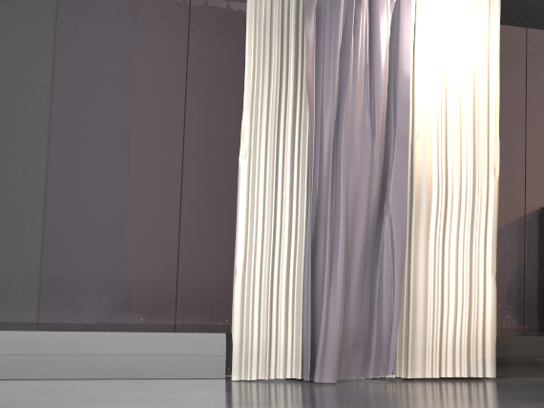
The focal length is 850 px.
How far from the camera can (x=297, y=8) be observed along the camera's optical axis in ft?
19.1

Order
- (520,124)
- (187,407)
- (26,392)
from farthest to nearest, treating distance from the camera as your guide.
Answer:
(520,124) > (26,392) > (187,407)

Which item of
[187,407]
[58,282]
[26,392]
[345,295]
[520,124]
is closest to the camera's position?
[187,407]

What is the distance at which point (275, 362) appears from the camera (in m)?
5.59

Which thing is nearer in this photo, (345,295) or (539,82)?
(345,295)

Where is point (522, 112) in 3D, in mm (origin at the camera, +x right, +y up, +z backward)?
(2234, 820, -7384)

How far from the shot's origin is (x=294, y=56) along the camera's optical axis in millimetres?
5791

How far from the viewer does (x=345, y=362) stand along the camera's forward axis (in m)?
5.58

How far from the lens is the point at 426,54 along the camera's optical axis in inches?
236

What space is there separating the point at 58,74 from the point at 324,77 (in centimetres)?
219

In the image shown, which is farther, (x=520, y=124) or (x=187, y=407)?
(x=520, y=124)

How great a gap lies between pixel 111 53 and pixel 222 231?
1.63 meters

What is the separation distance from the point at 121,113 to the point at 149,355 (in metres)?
2.05

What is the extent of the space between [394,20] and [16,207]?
311 centimetres

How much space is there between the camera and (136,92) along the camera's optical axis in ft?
22.1

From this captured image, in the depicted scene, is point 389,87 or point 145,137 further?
point 145,137

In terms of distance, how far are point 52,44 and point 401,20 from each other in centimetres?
270

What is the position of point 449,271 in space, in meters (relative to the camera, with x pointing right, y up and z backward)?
(1.26, -0.48, -5.90)

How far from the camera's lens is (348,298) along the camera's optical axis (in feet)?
18.4

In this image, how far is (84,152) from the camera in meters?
6.61

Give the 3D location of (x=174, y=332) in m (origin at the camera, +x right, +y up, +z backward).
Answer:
(-0.64, -0.85, -5.63)

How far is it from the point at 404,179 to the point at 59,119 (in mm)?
2693

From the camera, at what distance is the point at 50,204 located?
653cm
